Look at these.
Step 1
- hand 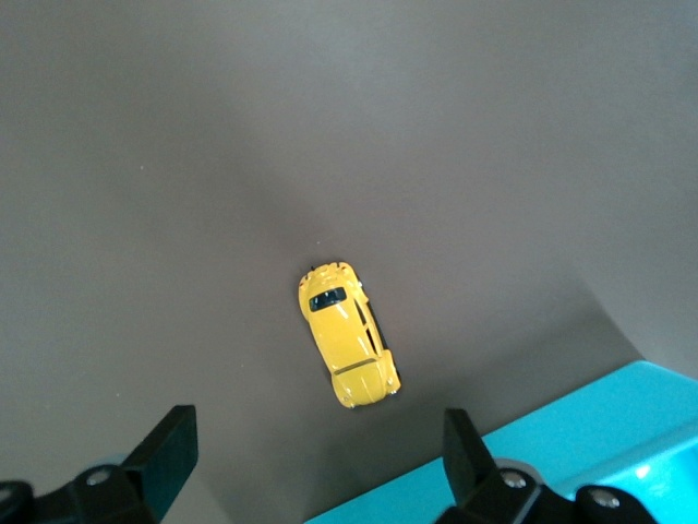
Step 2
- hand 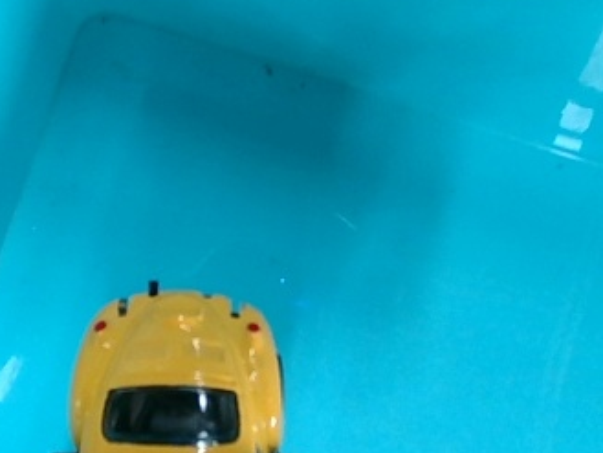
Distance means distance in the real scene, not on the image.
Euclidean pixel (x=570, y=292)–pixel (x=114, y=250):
13.2 cm
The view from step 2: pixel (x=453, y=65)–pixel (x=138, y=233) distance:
10.1 cm
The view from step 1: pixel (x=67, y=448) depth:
34.3 cm
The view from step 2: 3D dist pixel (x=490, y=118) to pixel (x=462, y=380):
7.4 cm
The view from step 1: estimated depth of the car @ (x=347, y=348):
28.7 cm
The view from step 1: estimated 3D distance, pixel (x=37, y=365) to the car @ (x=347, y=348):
25.6 cm
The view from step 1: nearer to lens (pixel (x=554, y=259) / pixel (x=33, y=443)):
Pixel (x=554, y=259)
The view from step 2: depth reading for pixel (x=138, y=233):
21.1 cm
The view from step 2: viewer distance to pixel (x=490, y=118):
20.5 cm
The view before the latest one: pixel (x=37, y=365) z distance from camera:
33.6 cm
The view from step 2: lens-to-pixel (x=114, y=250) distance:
21.1 cm
